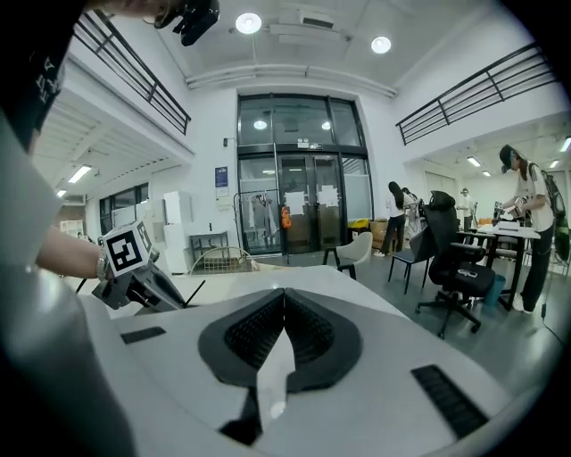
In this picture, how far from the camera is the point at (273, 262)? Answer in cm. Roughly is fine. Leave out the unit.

273

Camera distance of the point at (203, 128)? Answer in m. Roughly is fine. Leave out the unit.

2.52

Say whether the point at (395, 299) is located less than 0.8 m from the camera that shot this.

no

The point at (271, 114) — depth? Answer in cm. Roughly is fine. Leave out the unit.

295

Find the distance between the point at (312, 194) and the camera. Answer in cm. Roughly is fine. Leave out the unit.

314

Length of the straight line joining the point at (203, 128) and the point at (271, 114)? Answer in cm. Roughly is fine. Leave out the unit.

173

